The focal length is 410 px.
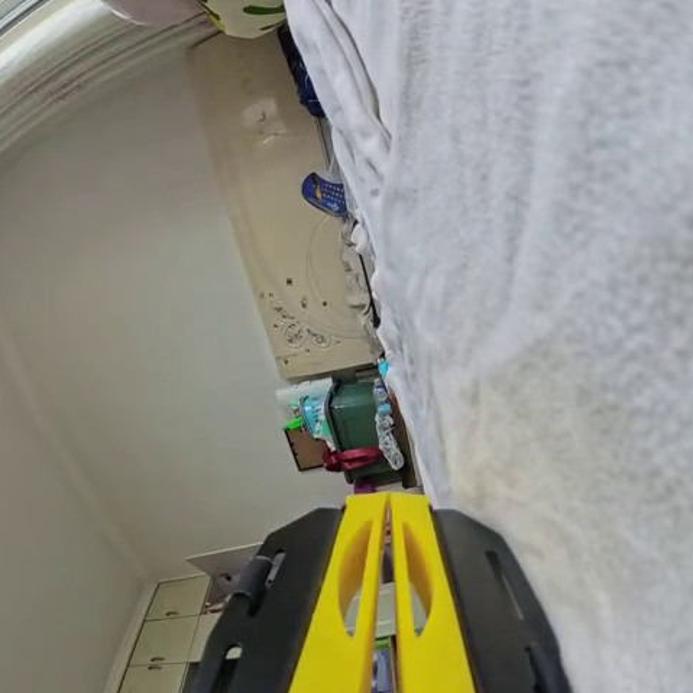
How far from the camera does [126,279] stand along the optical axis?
126.45 inches

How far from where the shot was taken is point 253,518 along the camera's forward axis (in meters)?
4.035

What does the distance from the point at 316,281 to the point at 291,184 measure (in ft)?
2.543

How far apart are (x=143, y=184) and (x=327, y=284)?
5.452ft

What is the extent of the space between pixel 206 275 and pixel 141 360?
0.965 meters

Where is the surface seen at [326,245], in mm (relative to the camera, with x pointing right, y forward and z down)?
(-159, 3215, -790)

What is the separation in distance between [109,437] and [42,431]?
0.818 meters

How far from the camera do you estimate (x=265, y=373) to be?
3.564 m

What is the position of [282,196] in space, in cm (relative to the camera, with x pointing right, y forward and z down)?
(-48.0, 310.4, -115.9)

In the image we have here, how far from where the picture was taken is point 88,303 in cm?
322.8

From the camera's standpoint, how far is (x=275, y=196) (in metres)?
3.109

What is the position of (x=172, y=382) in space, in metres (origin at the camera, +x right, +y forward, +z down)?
(-1.560, 3.545, 0.247)

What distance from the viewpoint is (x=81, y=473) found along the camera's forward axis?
149.88 inches

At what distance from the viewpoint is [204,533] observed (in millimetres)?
4106

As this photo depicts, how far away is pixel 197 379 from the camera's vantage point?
139.82 inches

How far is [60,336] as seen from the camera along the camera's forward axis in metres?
3.291

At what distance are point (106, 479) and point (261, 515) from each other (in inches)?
69.80

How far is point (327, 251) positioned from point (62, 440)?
3224 millimetres
